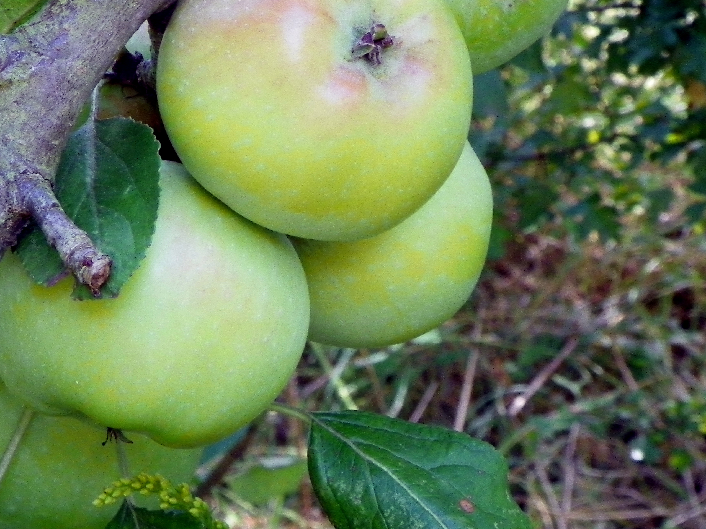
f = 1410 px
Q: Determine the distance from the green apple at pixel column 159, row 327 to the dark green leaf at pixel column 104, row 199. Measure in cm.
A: 3.5cm
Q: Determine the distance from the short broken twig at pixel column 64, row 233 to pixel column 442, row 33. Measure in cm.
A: 11.9cm
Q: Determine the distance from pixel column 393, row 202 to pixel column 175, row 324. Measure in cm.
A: 6.4cm
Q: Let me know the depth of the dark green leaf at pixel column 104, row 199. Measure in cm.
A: 35.0cm
